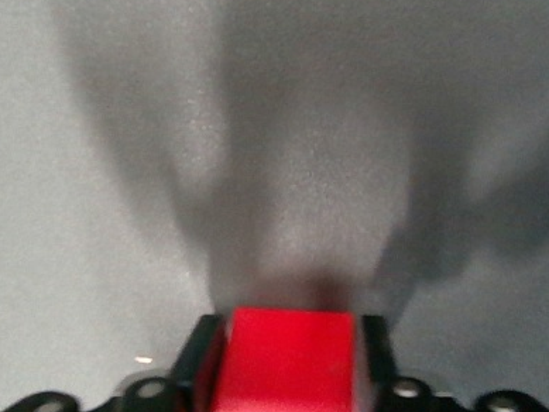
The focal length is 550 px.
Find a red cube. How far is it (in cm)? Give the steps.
Location: (284, 387)
Edges: (213, 402), (354, 402)
Size in pixels = 354 - 213 = 141 px
True size ≈ 3.4 cm
Distance = focal length * true size / size in pixels = 550 * 3.4 / 141 = 13.3 cm
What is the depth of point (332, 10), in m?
0.114
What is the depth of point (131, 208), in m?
0.139
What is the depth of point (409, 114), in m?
0.125
